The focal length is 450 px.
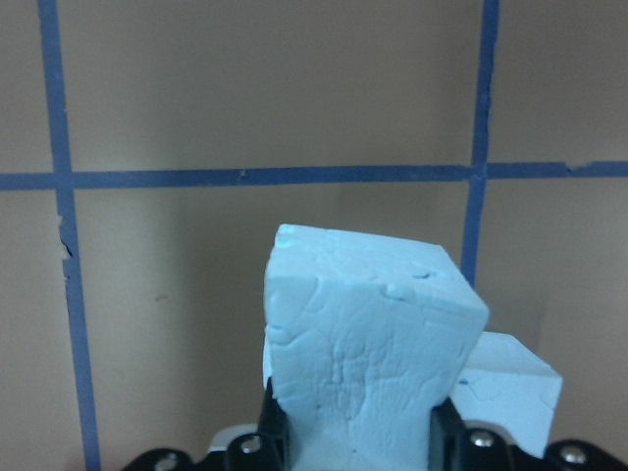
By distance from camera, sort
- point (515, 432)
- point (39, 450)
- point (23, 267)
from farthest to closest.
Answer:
point (39, 450) → point (23, 267) → point (515, 432)

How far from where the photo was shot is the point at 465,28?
0.849 feet

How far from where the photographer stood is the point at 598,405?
31.4cm

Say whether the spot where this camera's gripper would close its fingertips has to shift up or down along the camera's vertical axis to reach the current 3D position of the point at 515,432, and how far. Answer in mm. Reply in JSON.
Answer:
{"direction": "down", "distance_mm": 47}

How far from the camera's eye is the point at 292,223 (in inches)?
10.76

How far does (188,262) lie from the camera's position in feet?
0.896

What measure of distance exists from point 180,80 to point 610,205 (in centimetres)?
27.2

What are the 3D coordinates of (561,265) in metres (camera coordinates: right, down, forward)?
(0.157, 0.018, 0.291)

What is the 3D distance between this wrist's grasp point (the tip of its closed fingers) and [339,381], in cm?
3.7

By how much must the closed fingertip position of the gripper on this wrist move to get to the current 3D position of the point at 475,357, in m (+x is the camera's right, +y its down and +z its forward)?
(0.075, 0.009, 0.092)

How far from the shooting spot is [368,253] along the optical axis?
0.490 ft

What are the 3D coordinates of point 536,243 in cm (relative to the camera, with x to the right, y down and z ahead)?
(13.9, 0.4, 28.7)

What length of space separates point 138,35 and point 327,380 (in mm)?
215

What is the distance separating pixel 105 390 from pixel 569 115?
1.087 ft

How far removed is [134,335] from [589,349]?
0.972 ft

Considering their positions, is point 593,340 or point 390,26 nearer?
point 390,26

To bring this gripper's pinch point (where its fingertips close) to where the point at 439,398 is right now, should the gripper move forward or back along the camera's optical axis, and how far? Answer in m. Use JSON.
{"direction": "back", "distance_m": 0.030}

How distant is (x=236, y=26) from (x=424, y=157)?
0.425 feet

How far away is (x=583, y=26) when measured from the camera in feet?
0.863

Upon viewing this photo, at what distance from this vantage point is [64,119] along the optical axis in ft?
0.820

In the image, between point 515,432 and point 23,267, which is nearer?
point 515,432

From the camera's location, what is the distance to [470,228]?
0.282m

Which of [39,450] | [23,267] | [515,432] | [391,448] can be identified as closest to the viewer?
[391,448]

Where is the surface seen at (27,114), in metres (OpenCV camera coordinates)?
(-0.158, -0.067, 0.248)

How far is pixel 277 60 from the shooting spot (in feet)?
0.835

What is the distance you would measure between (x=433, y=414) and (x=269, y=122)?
0.186 m

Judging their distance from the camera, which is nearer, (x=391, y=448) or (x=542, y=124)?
(x=391, y=448)
